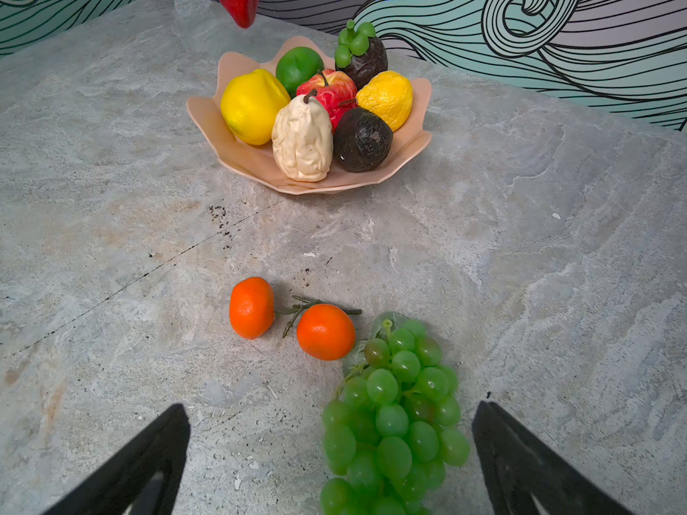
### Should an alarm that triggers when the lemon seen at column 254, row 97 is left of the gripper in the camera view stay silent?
no

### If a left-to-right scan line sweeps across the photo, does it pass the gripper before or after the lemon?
after

